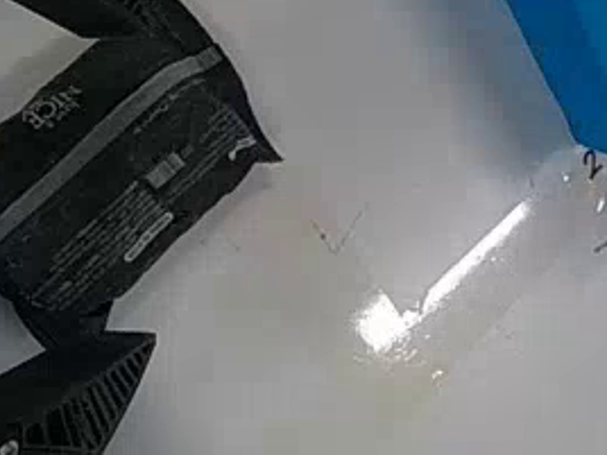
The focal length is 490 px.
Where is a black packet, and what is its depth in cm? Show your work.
Position in the image: (69, 198)
Endpoints: (37, 95), (162, 253)
Apparent size = √((162 − 37)² + (253 − 95)²) = 201 px
Actual size ≈ 7.8 cm
Distance from the camera = focal length × actual size ÷ apparent size = 490 × 7.8 ÷ 201 = 19.0 cm
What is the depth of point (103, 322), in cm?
19.8
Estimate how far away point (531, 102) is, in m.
0.31
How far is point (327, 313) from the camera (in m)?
0.25
